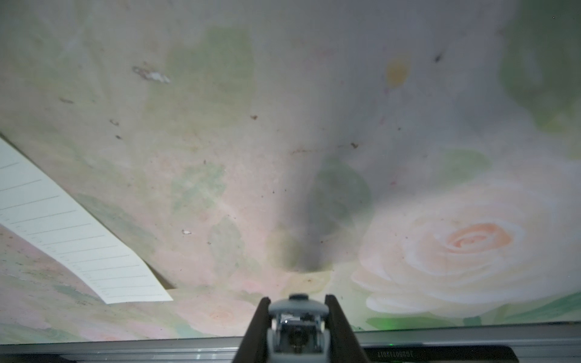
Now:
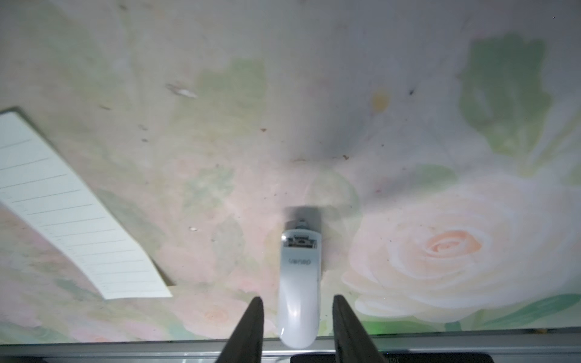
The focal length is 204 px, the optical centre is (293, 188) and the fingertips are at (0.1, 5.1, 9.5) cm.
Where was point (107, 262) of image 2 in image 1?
[102, 268]
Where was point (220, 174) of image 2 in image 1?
[209, 172]
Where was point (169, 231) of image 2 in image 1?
[161, 235]
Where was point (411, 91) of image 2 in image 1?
[437, 57]
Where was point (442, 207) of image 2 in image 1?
[468, 199]
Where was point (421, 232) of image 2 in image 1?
[442, 227]
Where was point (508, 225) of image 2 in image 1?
[546, 216]
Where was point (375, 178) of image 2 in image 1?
[390, 168]
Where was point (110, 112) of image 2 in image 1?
[74, 106]
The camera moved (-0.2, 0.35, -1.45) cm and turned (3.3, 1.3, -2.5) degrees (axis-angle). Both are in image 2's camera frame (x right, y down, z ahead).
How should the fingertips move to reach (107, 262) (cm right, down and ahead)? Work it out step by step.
Match in image 1: (102, 268)
Lens distortion: small
Without the rotation = (102, 268) rotated by (-3.3, -1.3, 2.5) degrees = (85, 275)
Shift in x = 85 − 107 = -22 px
Pixels from centre = 85 − 293 = -208 px
Depth = (focal length × move right − pixels from centre × move ahead) / shift = (204 × (-0.2) − (-208) × (-1.45)) / (-22) = (-40.8 − 301.6) / (-22) = -342.4 / (-22) = 15.6 cm
Right of the camera ≈ -14.3 cm
Down from the camera ≈ 5.3 cm
Offset = (right, down, depth) − fingertips = (-14.3, 5.3, 15.6) − (0.1, 5.1, 9.5) = (-14.4, 0.2, 6.1) cm
Between the fingers? no
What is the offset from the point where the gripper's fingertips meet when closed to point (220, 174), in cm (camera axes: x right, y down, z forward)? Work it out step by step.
Match in image 1: (209, 172)
Lens distortion: small
Without the rotation = (209, 172) rotated by (-3.3, -1.3, 2.5) degrees = (204, 180)
Shift in x = 204 − 220 = -16 px
Pixels from centre = 204 − 293 = -89 px
Depth = (focal length × move right − pixels from centre × move ahead) / shift = (204 × (-0.2) − (-89) × (-1.45)) / (-16) = (-40.8 − 129.05) / (-16) = -169.85 / (-16) = 10.6 cm
Right of the camera = (x − centre x) × depth / focal length = (220 − 293) × 10.6 / 204 = -3.8 cm
Down from the camera = (y − centre y) × depth / focal length = (174 − 188) × 10.6 / 204 = -0.7 cm
Offset = (right, down, depth) − fingertips = (-3.8, -0.7, 10.6) − (0.1, 5.1, 9.5) = (-3.9, -5.8, 1.1) cm
Between the fingers? no
